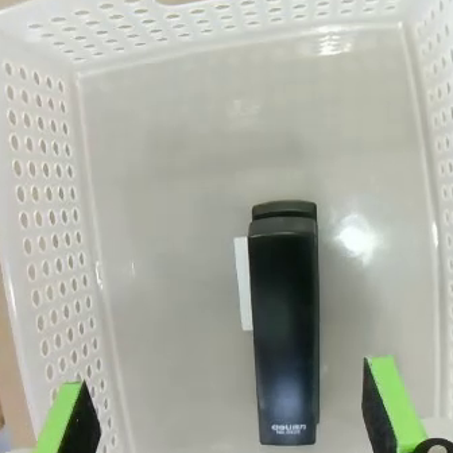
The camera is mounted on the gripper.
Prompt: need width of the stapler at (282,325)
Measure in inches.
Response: About 1.1 in.

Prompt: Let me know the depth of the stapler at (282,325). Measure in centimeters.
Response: About 20.3 cm.

